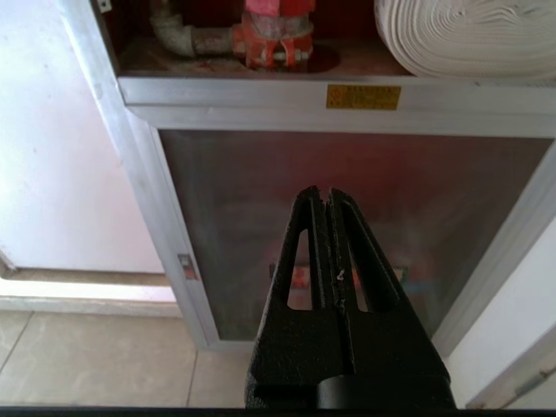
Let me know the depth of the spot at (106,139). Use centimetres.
82.7
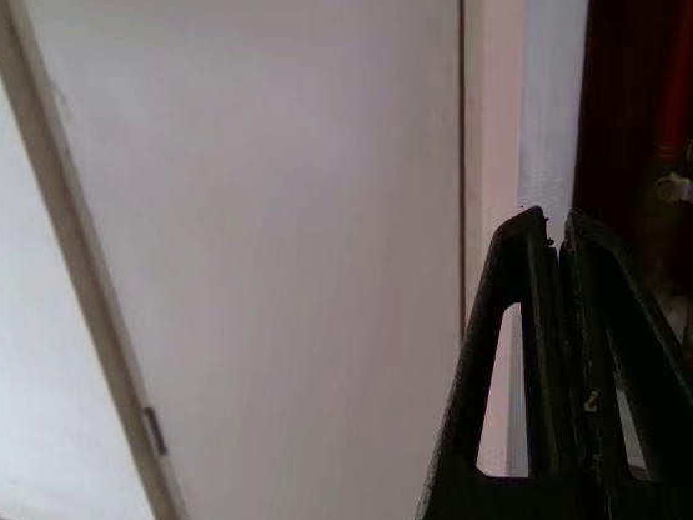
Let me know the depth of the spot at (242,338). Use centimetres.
109.9
